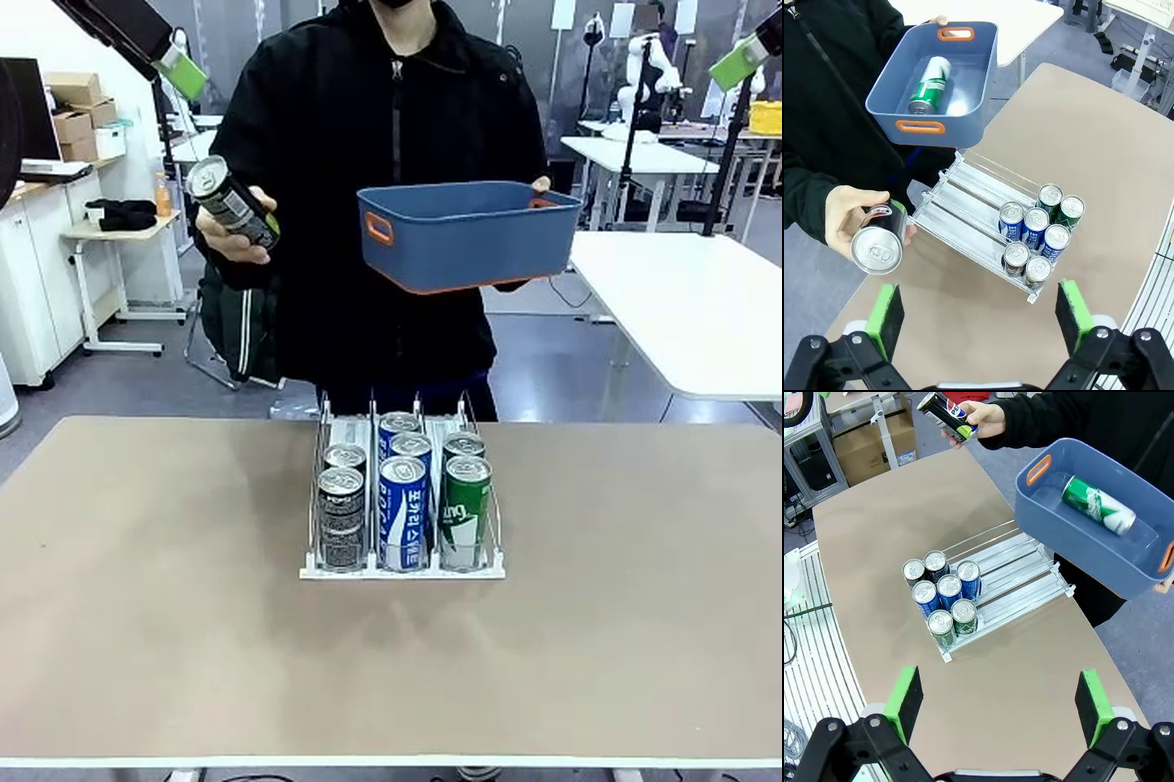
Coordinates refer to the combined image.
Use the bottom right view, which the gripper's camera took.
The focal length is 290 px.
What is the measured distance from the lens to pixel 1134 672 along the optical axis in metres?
1.551

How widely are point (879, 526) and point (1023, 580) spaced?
18.20 inches

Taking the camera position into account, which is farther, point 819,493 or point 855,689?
point 819,493

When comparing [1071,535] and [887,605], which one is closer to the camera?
[1071,535]

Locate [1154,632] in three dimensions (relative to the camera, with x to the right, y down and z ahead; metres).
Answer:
(1.145, 0.289, 1.653)

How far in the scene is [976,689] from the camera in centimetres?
65.8

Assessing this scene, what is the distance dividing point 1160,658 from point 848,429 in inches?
105.97

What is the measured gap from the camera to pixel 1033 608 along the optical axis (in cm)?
73.6

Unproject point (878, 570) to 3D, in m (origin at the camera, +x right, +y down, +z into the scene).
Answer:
(-0.282, -0.048, 0.789)

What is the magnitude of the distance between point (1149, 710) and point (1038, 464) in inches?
64.27

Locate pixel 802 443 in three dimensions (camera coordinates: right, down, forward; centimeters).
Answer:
(-140.5, -114.1, 181.3)

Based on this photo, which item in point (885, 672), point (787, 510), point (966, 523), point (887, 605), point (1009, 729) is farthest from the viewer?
point (787, 510)

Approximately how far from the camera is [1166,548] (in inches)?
18.38

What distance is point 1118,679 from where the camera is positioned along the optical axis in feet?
2.165

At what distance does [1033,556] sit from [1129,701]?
469mm

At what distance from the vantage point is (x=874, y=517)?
865 millimetres

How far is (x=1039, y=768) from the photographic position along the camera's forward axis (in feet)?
1.887

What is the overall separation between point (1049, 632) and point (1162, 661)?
1.366m

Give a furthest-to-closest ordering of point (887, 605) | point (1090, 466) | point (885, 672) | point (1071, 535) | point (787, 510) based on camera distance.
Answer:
point (787, 510)
point (887, 605)
point (885, 672)
point (1090, 466)
point (1071, 535)

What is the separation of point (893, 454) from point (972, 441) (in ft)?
2.445

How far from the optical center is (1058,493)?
584 mm

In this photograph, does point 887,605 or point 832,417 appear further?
point 832,417

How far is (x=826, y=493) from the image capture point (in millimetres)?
1859
